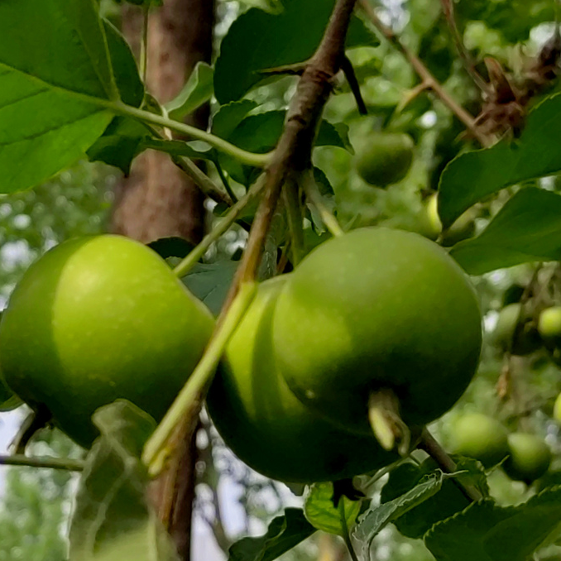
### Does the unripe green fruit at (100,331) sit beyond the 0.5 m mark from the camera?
nope

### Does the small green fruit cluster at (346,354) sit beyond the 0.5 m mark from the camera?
nope

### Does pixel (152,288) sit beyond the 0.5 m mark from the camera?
nope

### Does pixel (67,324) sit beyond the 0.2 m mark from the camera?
yep

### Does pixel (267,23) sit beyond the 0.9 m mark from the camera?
nope

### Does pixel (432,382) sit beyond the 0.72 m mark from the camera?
nope

